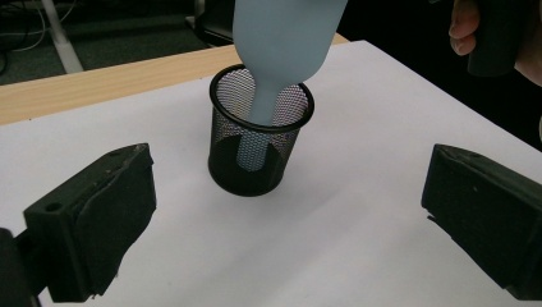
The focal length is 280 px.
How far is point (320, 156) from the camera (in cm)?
34.0
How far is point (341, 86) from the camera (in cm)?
45.4
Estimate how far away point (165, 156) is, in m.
0.294
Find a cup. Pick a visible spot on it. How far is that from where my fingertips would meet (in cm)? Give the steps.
Where the fingertips would meet: pixel (295, 158), depth ≈ 11.2 cm
Cup: pixel (251, 146), depth ≈ 22.9 cm
Forward = object depth − fingertip depth = 22.9 − 11.2 = 11.7 cm
Right of the fingertips ≈ -2.6 cm
Down from the fingertips ≈ -0.8 cm
Straight-line distance = √(forward² + right² + down²) = √(11.7² + (-2.6)² + (-0.8)²) = 12.0 cm
